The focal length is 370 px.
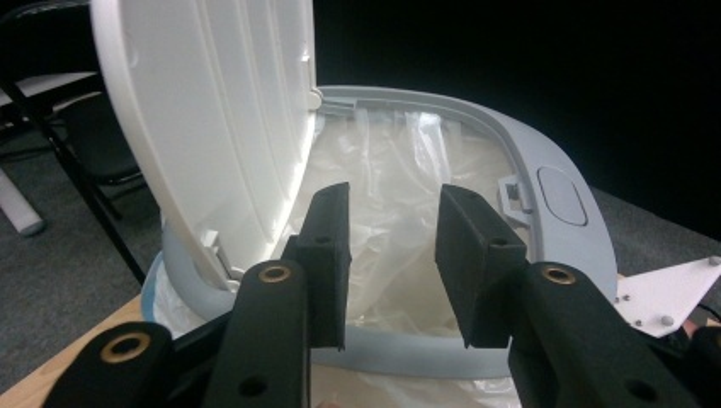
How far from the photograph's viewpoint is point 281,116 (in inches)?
7.71

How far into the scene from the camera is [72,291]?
3.537 ft

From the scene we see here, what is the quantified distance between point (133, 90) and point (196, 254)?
57mm

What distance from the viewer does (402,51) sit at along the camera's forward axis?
1296 mm

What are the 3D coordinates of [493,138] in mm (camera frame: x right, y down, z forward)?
(85, -42, 235)

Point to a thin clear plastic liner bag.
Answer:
(400,223)

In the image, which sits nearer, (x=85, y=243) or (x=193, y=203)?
(x=193, y=203)

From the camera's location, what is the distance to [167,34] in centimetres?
9.0

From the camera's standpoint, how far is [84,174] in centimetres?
82.8

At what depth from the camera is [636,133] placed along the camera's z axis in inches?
44.59

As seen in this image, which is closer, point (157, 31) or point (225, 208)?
point (157, 31)

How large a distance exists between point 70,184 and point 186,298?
1620mm

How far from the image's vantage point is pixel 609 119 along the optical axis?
1151 mm

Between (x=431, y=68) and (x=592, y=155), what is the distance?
62.6 centimetres

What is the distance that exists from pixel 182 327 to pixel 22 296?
1314mm

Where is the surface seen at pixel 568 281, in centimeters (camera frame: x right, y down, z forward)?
(4.0, 1.5, 7.1)

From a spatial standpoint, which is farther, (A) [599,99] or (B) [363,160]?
(A) [599,99]

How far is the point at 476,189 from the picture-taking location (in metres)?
0.26
